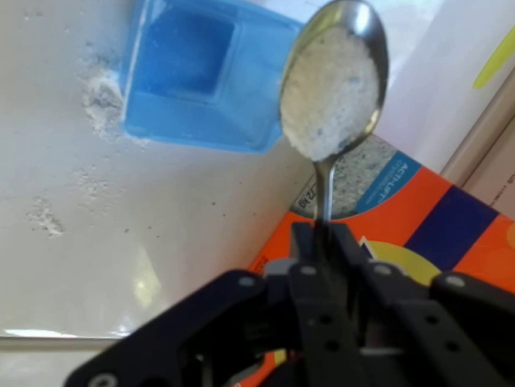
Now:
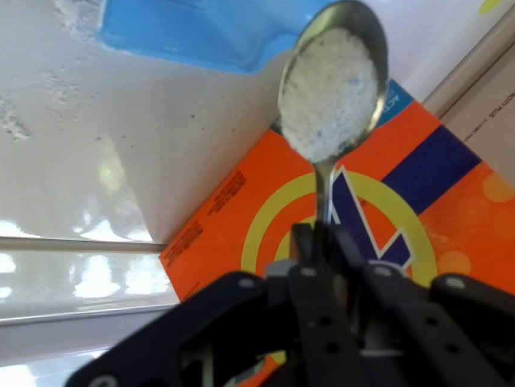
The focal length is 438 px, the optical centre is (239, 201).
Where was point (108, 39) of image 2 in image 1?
[131, 130]
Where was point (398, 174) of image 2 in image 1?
[419, 238]
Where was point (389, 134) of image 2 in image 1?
[404, 201]
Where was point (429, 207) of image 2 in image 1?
[457, 266]
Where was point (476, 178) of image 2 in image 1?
[498, 231]
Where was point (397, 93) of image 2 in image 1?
[405, 161]
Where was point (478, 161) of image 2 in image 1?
[497, 214]
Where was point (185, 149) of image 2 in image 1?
[209, 236]
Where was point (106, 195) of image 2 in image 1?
[135, 288]
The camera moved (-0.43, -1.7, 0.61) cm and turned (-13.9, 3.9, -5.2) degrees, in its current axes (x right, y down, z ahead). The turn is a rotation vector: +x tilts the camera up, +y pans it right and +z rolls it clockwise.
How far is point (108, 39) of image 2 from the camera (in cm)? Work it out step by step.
Match in image 1: (131, 130)
Lens distortion: small
Corrected for the turn = (131, 130) rotated by (13.9, -3.9, 5.2) degrees = (102, -1)
Parallax in y = -1 - 39 = -40 px
Pixels from centre = -1 - 201 = -202 px
Depth = (focal length * move down - pixels from centre * move ahead) / parallax = (438 * (-1.7) - (-202) * 0.61) / (-40) = (-744.6 - (-123.22)) / (-40) = -621.38 / (-40) = 15.5 cm
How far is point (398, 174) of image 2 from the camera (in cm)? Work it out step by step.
Match in image 1: (419, 238)
Lens distortion: small
Corrected for the turn = (419, 238) rotated by (13.9, -3.9, 5.2) degrees = (387, 146)
Parallax in y = 146 - 174 = -28 px
Pixels from centre = 146 - 201 = -55 px
Depth = (focal length * move down - pixels from centre * move ahead) / parallax = (438 * (-1.7) - (-55) * 0.61) / (-28) = (-744.6 - (-33.55)) / (-28) = -711.05 / (-28) = 25.4 cm
